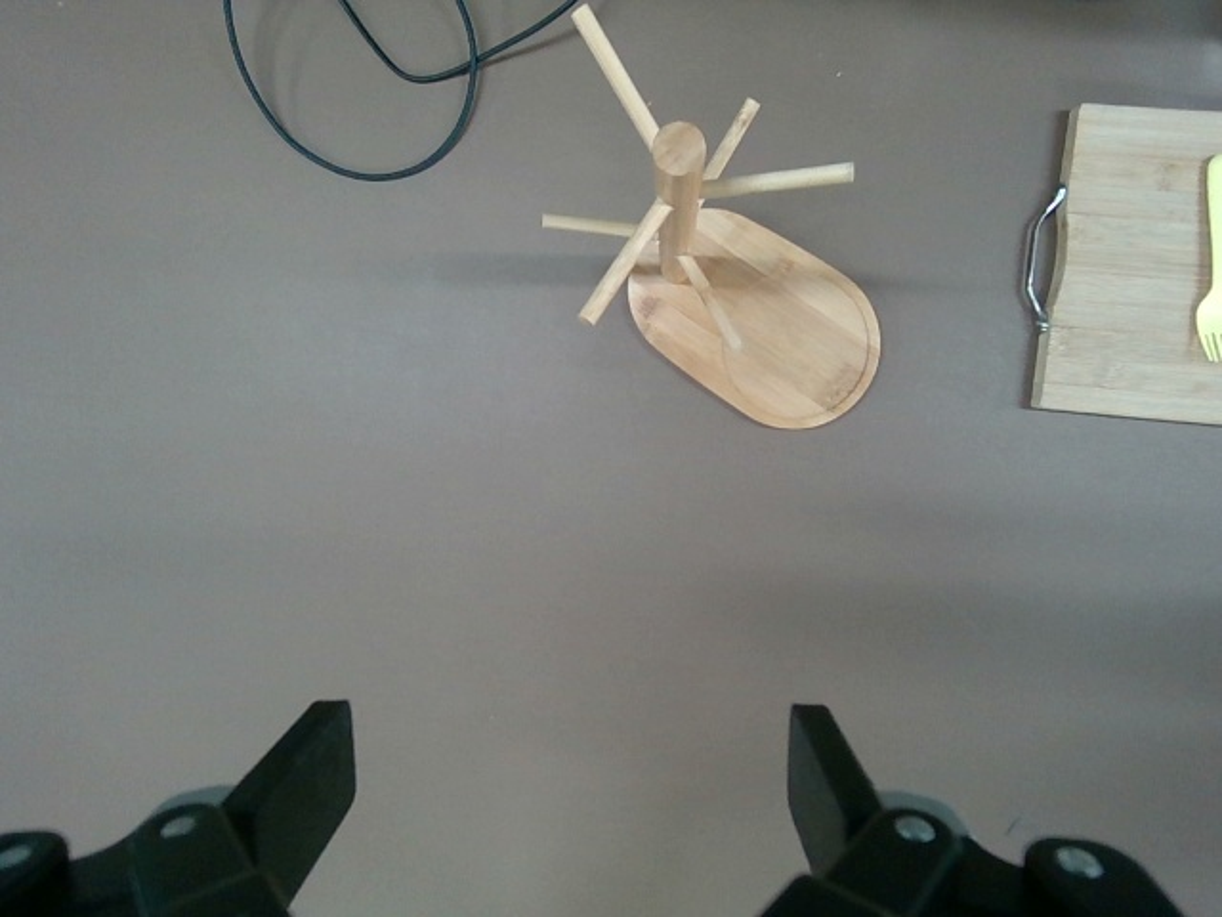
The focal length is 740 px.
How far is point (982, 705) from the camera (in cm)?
62.9
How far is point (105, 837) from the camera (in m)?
0.690
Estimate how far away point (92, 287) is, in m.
0.653
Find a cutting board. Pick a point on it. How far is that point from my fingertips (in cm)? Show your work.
Where the fingertips would meet: at (570, 746), depth: about 16.4 cm
Cutting board: at (1121, 354), depth: about 58.7 cm
Ahead = object depth - fingertip depth = 58.7 - 16.4 = 42.3 cm
Right of the fingertips: about 41.4 cm
Down from the fingertips: about -15.2 cm
Straight-line distance = sqrt(ahead^2 + right^2 + down^2) = sqrt(42.3^2 + 41.4^2 + (-15.2)^2) = 61.1 cm
